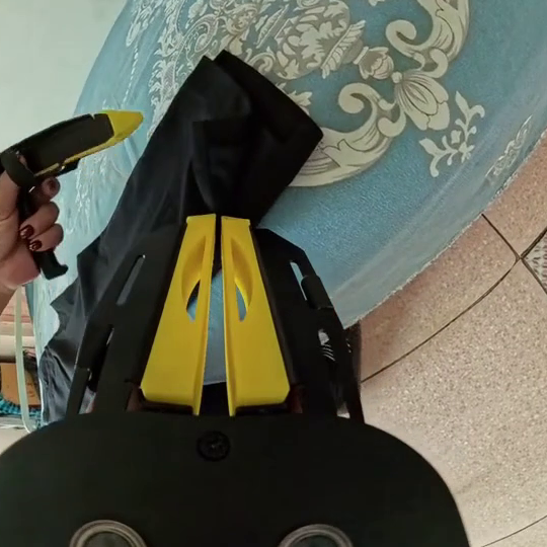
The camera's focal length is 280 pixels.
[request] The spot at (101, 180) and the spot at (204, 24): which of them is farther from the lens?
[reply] The spot at (101, 180).
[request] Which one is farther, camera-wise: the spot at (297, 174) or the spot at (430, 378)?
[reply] The spot at (430, 378).
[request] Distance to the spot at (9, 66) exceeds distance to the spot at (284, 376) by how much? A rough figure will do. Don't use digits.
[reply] Thirty centimetres.
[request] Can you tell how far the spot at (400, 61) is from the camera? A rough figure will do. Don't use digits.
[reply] Eleven centimetres.
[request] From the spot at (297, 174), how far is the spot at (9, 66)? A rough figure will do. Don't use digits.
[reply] Eighty-two centimetres.
